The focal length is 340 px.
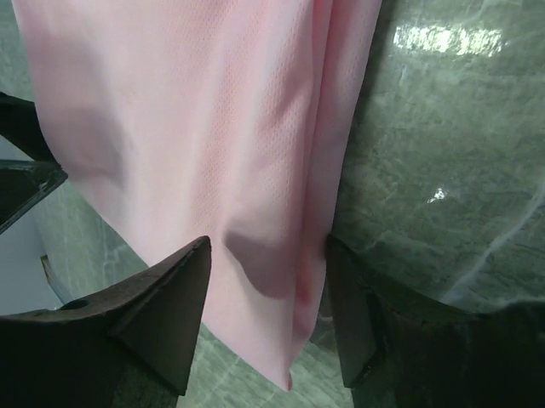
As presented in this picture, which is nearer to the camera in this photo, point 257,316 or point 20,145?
point 257,316

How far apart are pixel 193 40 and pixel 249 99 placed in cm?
4.4

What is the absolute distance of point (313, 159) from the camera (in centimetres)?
12.5

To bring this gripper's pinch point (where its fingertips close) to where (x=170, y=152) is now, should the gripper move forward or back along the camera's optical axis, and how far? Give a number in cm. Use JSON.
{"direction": "forward", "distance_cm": 2.8}

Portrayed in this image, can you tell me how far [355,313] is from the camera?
0.09 meters

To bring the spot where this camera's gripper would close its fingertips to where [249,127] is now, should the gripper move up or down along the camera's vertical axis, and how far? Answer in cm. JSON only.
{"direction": "up", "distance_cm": 4.6}

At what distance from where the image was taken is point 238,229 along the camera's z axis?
14.5cm

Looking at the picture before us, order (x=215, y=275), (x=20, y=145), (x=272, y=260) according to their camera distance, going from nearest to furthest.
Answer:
(x=272, y=260)
(x=215, y=275)
(x=20, y=145)

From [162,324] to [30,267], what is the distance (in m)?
0.83

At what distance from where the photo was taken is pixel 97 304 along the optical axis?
0.07 m

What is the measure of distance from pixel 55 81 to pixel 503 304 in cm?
28.4

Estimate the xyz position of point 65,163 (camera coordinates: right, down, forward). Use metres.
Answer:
(-0.172, -0.031, 0.266)

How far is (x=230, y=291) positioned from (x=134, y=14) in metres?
0.14

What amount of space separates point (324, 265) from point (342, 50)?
0.280ft

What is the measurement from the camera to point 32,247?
2.358 ft

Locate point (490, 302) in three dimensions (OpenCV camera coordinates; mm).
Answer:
(71, 34, 111)

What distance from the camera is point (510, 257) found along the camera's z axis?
0.338ft

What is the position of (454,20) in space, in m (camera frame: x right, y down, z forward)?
(0.050, -0.052, 0.094)

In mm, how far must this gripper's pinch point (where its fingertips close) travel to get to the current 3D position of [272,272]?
14

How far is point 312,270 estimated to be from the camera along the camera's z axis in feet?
0.47

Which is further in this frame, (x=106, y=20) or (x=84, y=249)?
(x=84, y=249)

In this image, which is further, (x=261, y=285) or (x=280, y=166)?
(x=261, y=285)

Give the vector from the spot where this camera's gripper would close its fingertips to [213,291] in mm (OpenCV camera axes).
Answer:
(-29, 28, 25)

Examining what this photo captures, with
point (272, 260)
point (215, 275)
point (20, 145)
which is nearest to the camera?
point (272, 260)

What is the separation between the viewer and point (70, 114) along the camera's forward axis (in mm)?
237

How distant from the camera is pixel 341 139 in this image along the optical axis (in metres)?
0.12

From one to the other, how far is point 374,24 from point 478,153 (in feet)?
0.17
